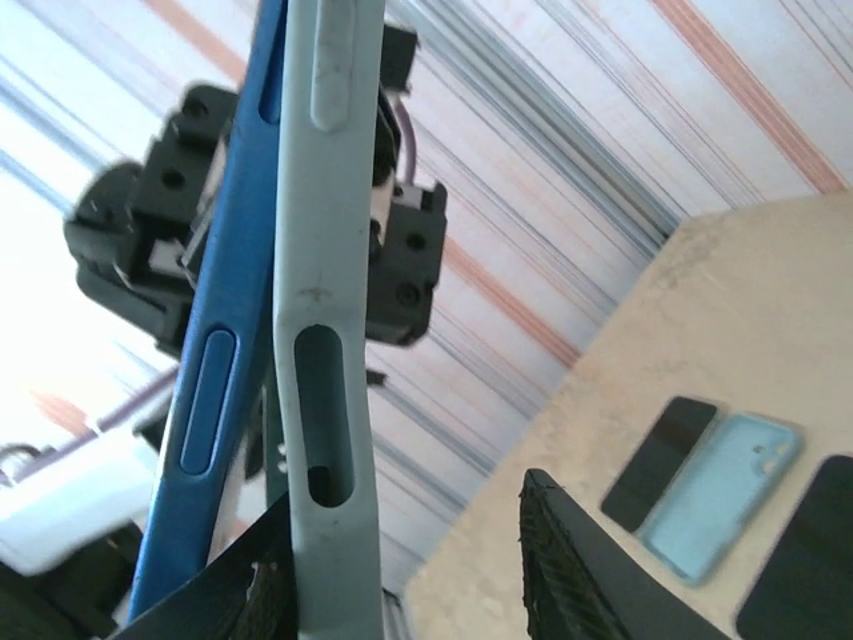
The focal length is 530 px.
In terms of the image's left and right, which way does the blue phone at x=227, y=332 go to reach the black phone at x=659, y=462? -> Right
In the camera view, which way is the light-blue case at x=719, y=494 from the blue phone at x=227, y=332: left or right? -> Right
To be at the blue phone at x=227, y=332, must the black phone at x=659, y=462 go farther from the camera or closer to it? -> Closer
Vertically in the image, from the blue phone at x=227, y=332 to the black phone at x=659, y=462: up or down? -> Down
The light-blue case at x=719, y=494 remains still. In the picture, must the blue phone at x=227, y=332 travel down or up to get to it? -> Down
